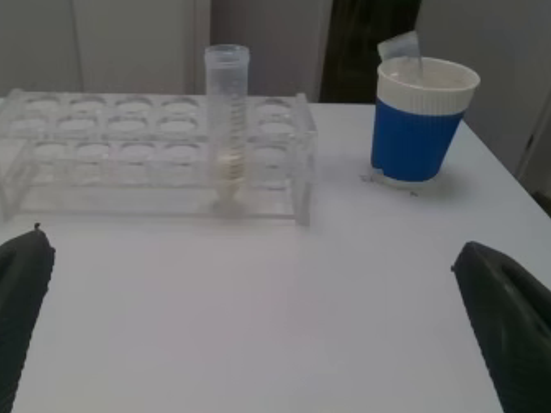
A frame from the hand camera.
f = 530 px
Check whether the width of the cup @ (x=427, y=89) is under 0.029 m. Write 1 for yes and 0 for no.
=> 0
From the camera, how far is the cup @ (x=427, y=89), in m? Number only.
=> 0.40
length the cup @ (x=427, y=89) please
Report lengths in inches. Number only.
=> 4
